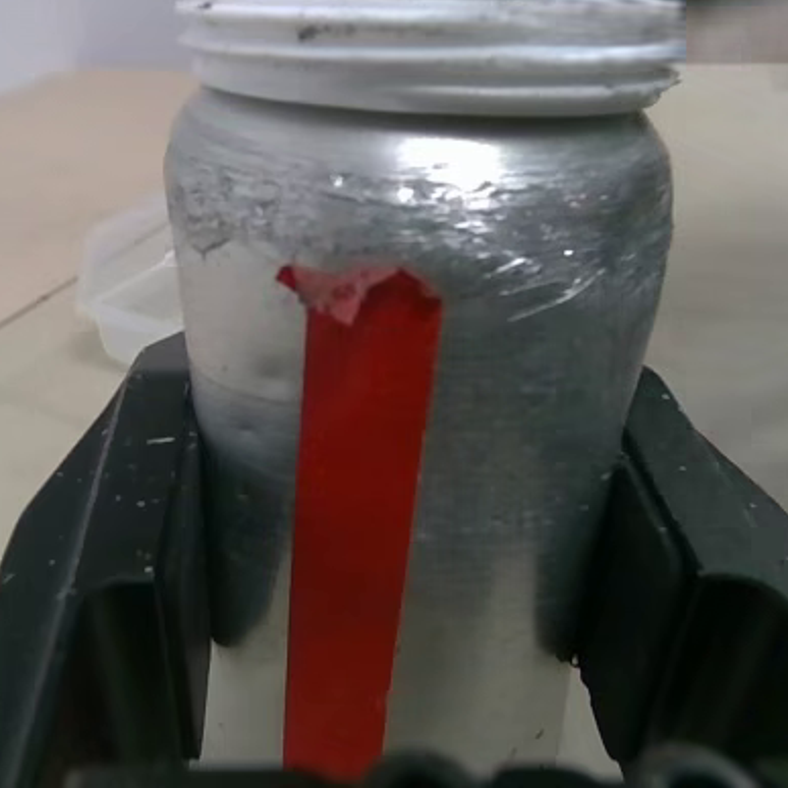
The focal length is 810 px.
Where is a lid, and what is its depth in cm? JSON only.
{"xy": [357, 39], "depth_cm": 5.6}
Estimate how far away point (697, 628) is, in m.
0.060
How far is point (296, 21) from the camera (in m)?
0.056
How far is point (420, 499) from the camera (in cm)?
6.2
